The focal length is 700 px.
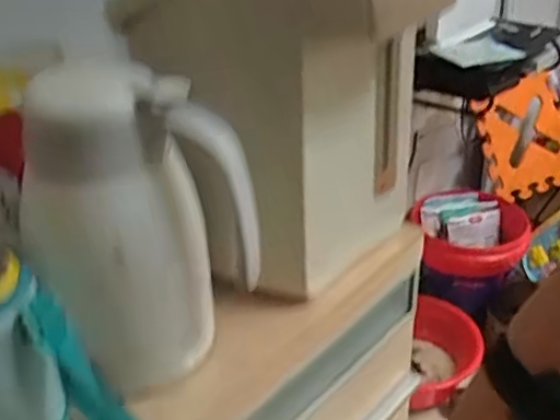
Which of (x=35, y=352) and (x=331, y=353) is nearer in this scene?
(x=35, y=352)

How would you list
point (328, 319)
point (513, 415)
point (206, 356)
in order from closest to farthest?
point (513, 415) < point (206, 356) < point (328, 319)

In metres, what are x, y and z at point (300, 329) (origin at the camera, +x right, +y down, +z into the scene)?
(0.017, 0.100, 0.589)

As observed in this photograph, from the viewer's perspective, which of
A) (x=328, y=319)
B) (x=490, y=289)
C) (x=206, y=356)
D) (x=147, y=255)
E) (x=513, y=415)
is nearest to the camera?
(x=513, y=415)

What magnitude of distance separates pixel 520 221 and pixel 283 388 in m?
1.378

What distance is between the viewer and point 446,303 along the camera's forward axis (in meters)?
1.578

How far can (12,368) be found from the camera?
431 millimetres

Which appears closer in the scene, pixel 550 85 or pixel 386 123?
pixel 386 123

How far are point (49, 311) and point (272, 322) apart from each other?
20.0 cm

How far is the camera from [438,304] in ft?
5.149

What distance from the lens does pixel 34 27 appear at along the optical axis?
83.8 cm

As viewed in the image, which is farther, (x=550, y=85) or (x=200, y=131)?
(x=550, y=85)

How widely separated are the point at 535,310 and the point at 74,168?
0.980 feet

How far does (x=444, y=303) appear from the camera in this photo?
5.166 feet

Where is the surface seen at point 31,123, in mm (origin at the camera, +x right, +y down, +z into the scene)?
(-167, -58, 476)

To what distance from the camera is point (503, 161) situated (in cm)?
184.7

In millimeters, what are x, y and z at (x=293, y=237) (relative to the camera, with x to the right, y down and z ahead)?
(14, 29, 737)

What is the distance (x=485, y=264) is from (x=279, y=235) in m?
0.950

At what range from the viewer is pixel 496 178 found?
1.847 m

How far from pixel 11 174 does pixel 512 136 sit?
62.31 inches

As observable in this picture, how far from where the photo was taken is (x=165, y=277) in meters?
0.499

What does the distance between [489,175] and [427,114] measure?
0.523 metres

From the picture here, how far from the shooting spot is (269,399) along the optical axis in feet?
1.898
